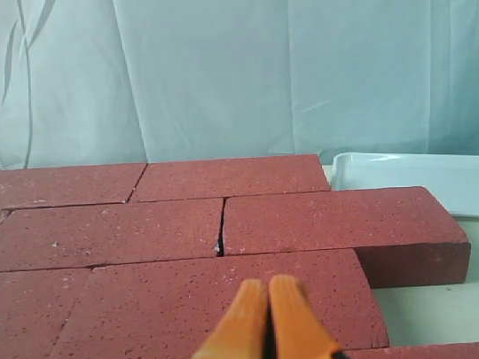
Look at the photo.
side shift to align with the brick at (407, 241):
Right 0.13 m
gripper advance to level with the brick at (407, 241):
0.27 m
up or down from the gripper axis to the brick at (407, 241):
Down
